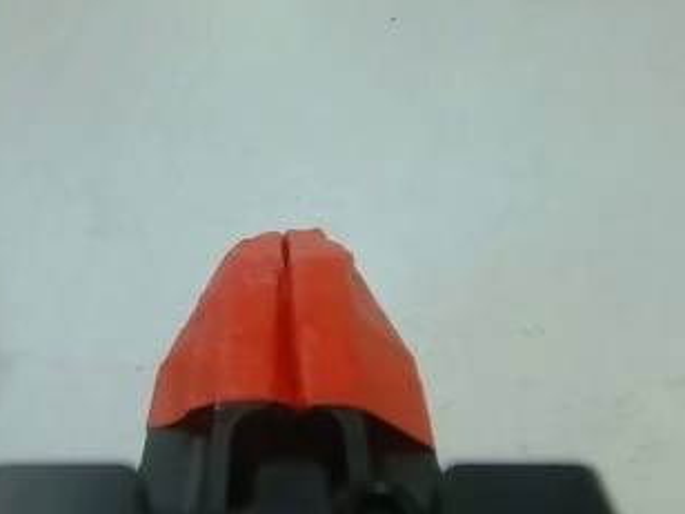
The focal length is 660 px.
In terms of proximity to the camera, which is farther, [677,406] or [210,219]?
[210,219]

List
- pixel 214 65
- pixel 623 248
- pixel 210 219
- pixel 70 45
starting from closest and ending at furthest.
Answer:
1. pixel 623 248
2. pixel 210 219
3. pixel 214 65
4. pixel 70 45

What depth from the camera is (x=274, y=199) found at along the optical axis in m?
0.19

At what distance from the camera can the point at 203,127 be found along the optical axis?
231 mm

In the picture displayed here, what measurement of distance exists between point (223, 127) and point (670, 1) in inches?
5.50

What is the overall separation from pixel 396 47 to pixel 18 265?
14.5 centimetres

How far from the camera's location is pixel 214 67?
258mm

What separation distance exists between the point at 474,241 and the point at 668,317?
4.5 cm

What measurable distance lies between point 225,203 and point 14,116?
142 millimetres

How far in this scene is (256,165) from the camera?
0.21 meters

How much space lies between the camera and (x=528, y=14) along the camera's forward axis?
0.731 feet

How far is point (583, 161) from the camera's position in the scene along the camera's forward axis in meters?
0.17

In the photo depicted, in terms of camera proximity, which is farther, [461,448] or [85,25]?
[85,25]

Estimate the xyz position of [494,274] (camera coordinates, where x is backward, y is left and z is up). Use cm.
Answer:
(-15.4, -3.4, -0.4)

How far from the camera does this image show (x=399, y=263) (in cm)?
16.4

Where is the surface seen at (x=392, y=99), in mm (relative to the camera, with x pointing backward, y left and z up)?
(-212, -15, 48)

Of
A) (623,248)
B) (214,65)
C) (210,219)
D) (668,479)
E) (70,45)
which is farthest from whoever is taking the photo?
(70,45)

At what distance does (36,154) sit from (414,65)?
147mm

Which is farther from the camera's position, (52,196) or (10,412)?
(52,196)

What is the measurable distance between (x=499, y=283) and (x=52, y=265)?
0.446ft

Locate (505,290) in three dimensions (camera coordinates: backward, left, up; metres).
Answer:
(-0.150, -0.036, -0.008)

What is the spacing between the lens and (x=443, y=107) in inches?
7.94

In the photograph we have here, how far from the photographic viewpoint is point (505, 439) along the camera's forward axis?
126 millimetres
